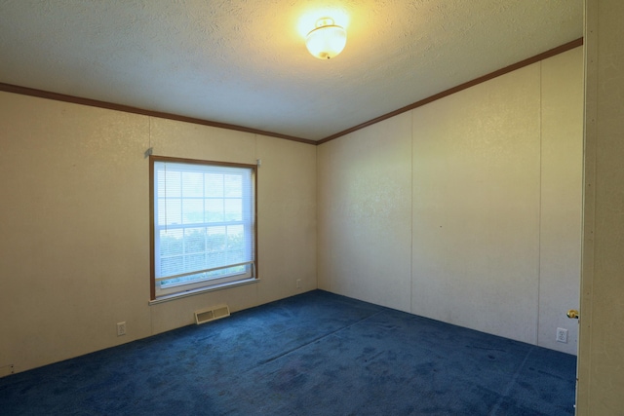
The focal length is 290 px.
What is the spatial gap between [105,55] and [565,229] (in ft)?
13.7

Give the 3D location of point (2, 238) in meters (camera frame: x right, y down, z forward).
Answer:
(-2.60, 0.25, 2.45)

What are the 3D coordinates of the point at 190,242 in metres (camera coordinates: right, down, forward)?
(-1.48, 0.42, 3.57)

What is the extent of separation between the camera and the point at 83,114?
2.82m

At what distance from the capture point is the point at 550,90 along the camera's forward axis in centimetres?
279

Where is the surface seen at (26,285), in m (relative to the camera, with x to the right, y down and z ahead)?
(-2.49, 0.68, 2.56)

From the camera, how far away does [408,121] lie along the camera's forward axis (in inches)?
151

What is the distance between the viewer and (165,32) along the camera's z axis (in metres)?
2.02

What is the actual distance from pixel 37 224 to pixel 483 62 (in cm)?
442

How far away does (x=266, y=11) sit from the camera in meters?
1.92

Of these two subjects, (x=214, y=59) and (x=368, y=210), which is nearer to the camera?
(x=214, y=59)

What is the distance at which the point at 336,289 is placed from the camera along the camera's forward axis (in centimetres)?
477

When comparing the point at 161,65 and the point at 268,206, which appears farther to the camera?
the point at 268,206

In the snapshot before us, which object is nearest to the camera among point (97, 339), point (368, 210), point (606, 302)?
point (606, 302)

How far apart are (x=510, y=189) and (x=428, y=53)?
164 cm

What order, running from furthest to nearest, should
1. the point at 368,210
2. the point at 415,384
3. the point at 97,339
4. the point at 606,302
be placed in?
the point at 368,210, the point at 97,339, the point at 415,384, the point at 606,302

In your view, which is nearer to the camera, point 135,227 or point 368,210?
point 135,227

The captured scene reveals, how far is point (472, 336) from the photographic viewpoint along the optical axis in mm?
3141

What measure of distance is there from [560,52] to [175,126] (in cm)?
400

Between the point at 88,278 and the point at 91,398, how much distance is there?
1.14m

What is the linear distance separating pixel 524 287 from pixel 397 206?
1.64m

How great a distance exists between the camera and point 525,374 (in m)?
2.42

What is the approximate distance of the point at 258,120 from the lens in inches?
151
